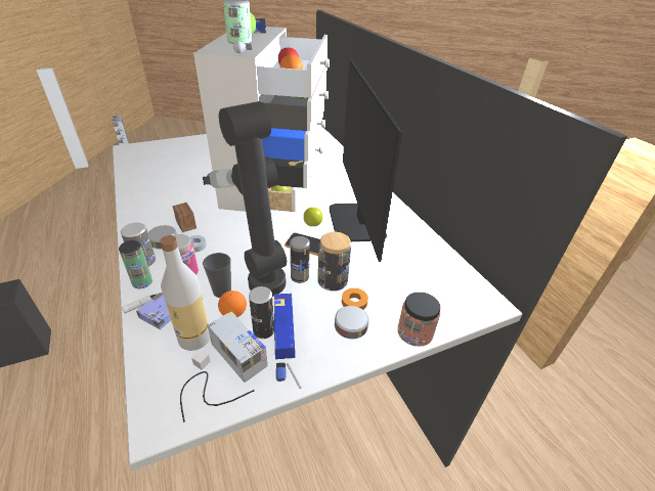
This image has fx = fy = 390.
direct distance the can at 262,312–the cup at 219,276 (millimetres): 181
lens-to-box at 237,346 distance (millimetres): 853
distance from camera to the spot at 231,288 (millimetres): 1088
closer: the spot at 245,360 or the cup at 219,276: spot at 245,360
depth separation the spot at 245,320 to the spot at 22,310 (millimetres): 805
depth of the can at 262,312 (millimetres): 896
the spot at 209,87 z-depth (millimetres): 1129
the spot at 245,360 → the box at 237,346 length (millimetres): 42
